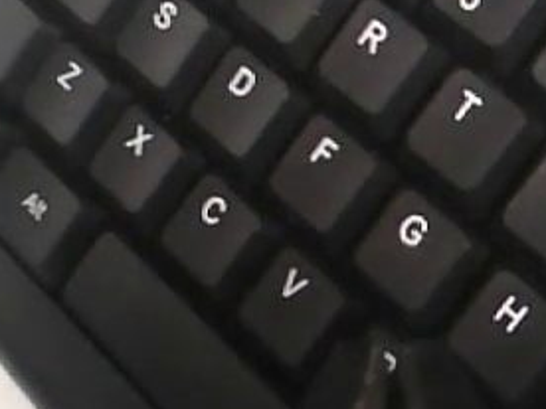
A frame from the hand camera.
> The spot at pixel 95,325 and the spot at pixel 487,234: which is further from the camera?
The spot at pixel 95,325.
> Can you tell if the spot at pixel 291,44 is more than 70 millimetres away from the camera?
Yes.
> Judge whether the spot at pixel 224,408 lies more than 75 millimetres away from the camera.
Yes.
